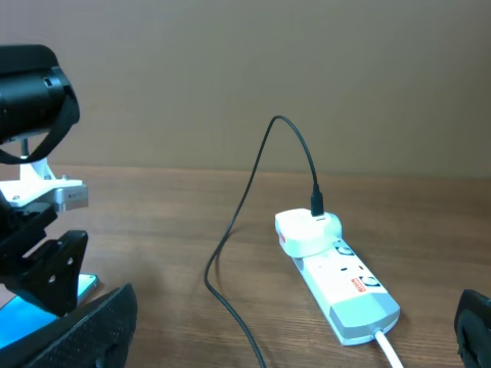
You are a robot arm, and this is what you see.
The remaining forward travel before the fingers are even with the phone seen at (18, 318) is 0.158 m.
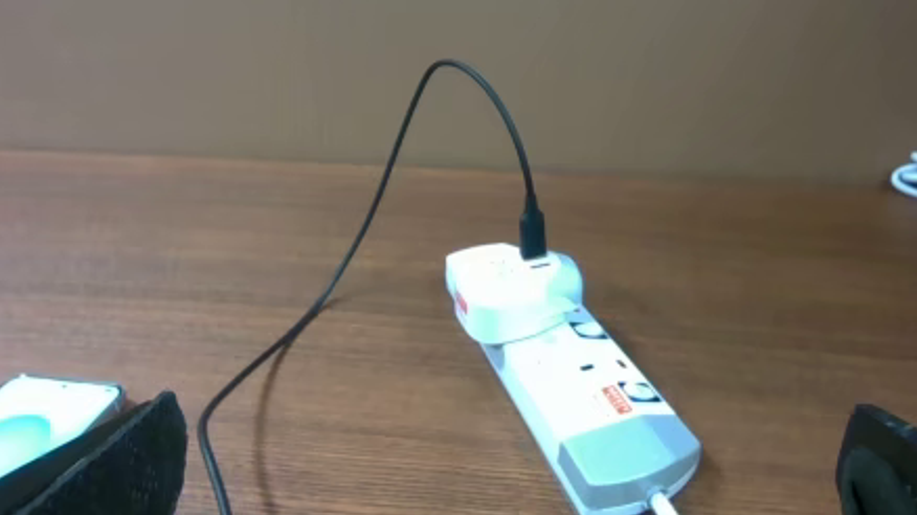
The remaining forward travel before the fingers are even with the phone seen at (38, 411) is 0.188 m.
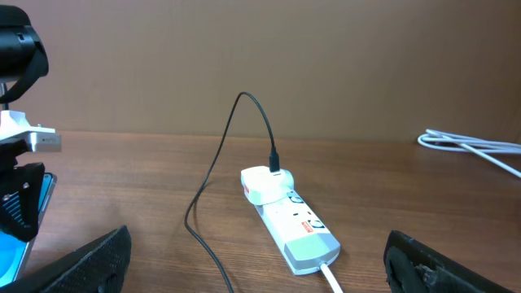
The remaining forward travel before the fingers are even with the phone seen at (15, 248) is 0.123 m.
